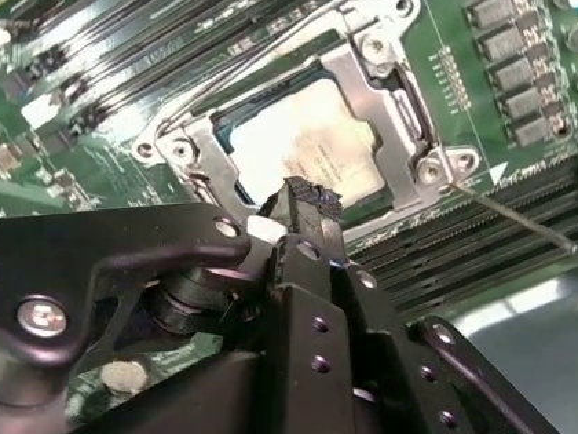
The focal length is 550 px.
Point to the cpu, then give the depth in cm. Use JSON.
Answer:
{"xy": [302, 150], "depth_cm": 17.9}

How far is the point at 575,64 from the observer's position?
0.176 m

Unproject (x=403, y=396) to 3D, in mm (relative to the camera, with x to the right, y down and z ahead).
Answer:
(18, 29, 87)

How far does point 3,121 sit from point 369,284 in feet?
0.444

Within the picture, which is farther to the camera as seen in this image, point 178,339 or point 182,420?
point 178,339

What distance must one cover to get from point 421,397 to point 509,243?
0.440 feet

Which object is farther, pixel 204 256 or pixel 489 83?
pixel 489 83

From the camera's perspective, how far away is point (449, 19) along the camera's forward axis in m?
0.169

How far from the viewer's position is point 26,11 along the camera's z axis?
14.5 cm

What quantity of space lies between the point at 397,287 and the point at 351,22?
0.099 metres

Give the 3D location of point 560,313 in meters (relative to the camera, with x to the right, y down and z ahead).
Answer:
(0.101, 0.036, 0.206)

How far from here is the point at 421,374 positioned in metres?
0.094

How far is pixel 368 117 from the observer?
175 mm

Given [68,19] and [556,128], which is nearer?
[68,19]

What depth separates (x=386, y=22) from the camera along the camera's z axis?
0.166 m

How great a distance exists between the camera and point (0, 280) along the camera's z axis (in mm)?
68

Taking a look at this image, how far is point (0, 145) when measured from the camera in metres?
0.184

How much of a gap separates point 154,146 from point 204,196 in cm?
2.5
